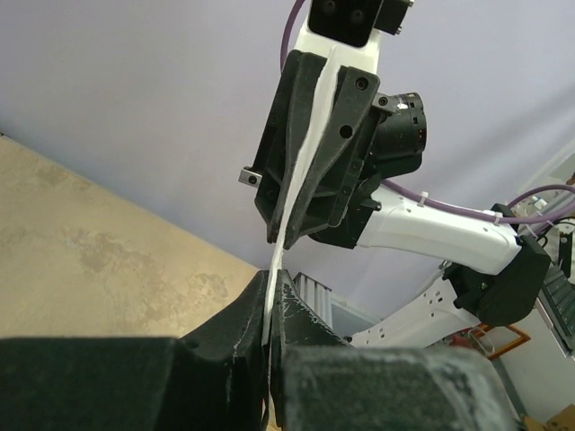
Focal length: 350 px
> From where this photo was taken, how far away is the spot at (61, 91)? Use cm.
About 63.6cm.
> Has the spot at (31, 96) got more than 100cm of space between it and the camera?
nope
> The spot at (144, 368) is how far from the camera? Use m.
0.032m from the camera.
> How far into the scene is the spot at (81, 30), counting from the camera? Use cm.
Approximately 58.1cm.
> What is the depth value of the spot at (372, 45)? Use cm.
It's roughly 22.7cm from the lens.
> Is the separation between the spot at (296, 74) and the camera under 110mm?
nope
